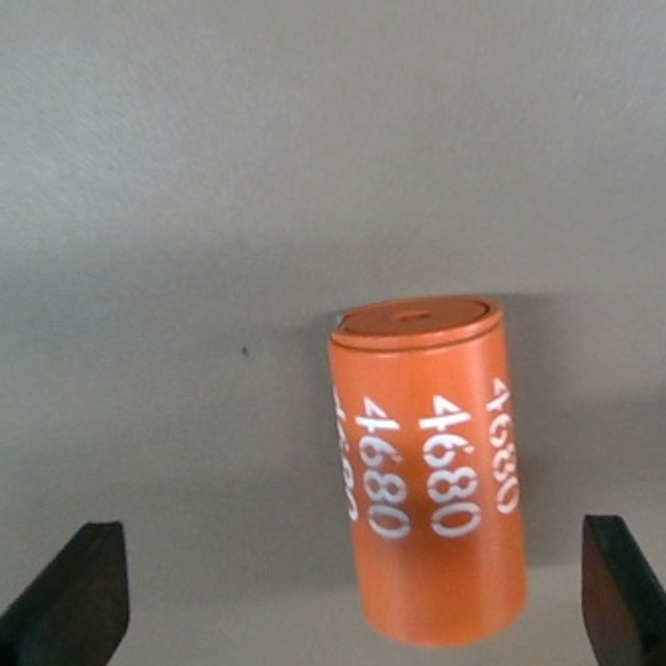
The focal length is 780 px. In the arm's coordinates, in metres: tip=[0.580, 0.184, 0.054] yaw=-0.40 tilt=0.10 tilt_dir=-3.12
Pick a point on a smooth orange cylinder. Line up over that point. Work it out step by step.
Smooth orange cylinder: pixel (432, 468)
Spot straight below the gripper: (374, 485)
Offset right in the picture ≈ 0.014 m
Offset up in the picture ≈ 0.005 m
Picture right, in the arm's axes = (cos(yaw), sin(yaw)) = (cos(-0.40), sin(-0.40)) = (0.921, -0.389)
Picture up, in the arm's axes = (-sin(yaw), cos(yaw)) = (0.389, 0.921)
Move = offset right × picture right + offset up × picture up = 0.014 × (0.921, -0.389) + 0.005 × (0.389, 0.921) = (0.015, -0.001) m
Goal = tip + move = (0.580, 0.184) + (0.015, -0.001) = (0.595, 0.183) m
Distance to move = √(0.015² + (-0.001)²) = 0.015 m
Lined up before moving (within 0.02 m)? 0.015 < 0.02, so yes
